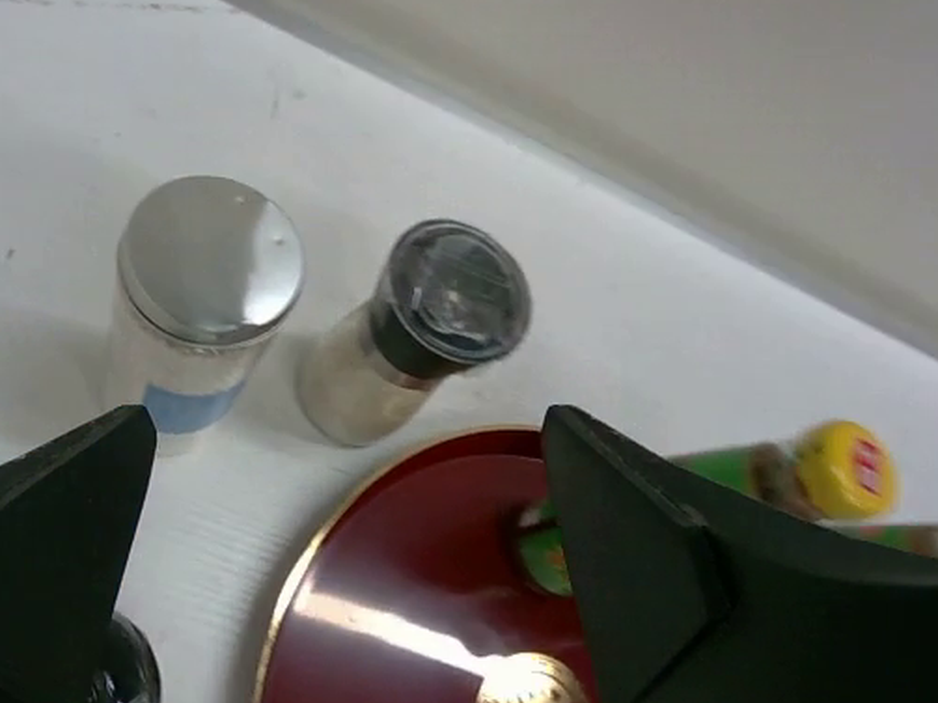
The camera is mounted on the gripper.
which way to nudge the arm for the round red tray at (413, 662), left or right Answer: Right for the round red tray at (413, 662).
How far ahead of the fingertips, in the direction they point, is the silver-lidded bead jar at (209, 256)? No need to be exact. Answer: Around 9 cm to go.
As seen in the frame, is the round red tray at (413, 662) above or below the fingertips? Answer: In the frame, the round red tray at (413, 662) is below the fingertips.
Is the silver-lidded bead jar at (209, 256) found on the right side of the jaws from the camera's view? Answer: No.
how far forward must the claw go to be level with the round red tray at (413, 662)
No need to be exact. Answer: 2 cm from the fingertips.
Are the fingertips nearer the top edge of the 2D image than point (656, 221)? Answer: No.
